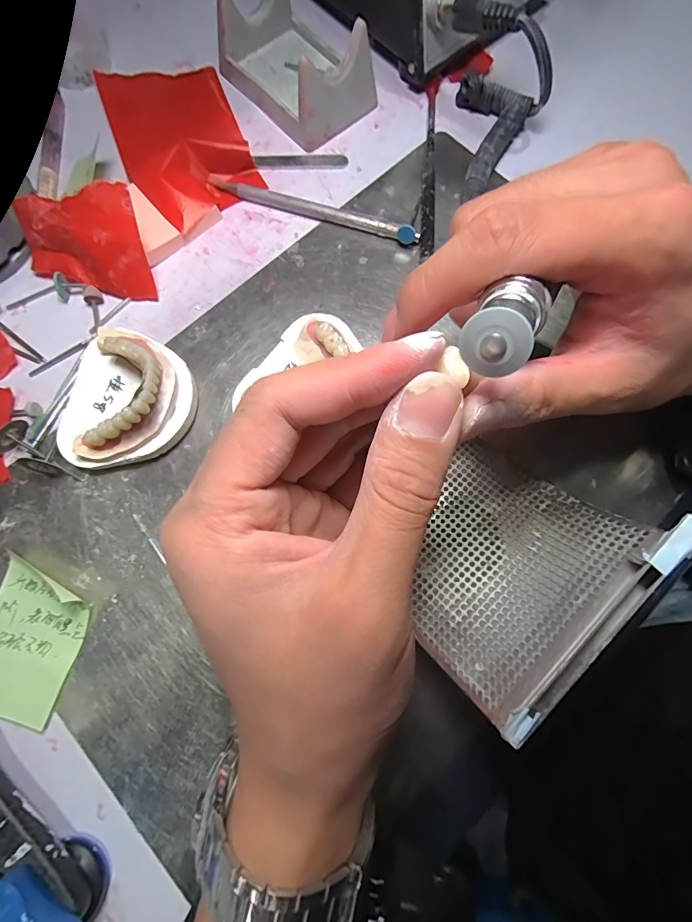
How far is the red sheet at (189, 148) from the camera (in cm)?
26.2
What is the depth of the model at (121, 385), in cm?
20.8
